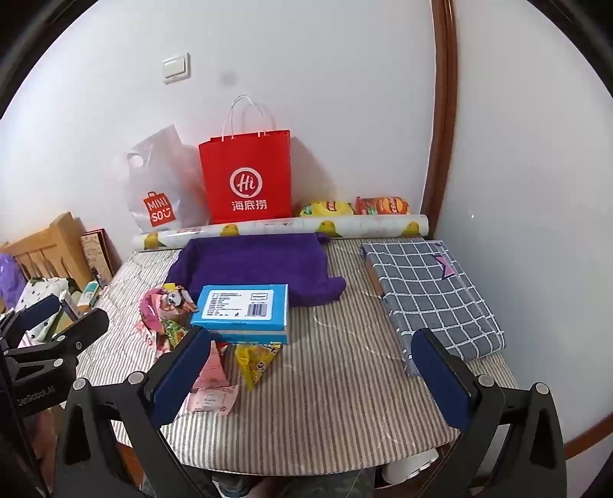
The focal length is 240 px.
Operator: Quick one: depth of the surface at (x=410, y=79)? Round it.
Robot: roughly 51cm
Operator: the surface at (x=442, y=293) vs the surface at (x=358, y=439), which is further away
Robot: the surface at (x=442, y=293)
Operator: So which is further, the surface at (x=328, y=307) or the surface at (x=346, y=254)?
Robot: the surface at (x=346, y=254)
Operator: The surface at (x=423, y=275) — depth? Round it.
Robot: roughly 48cm
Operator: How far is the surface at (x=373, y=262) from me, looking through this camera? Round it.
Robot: roughly 48cm
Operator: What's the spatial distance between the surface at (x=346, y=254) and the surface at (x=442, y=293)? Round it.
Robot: roughly 25cm
